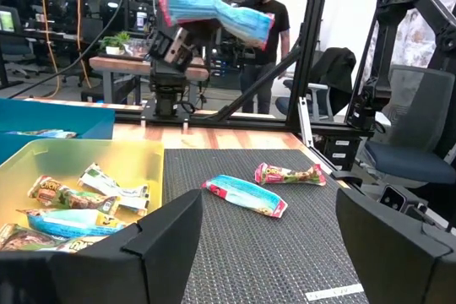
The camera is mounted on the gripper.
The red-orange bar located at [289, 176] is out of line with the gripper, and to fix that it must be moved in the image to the left.
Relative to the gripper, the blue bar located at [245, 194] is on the left.
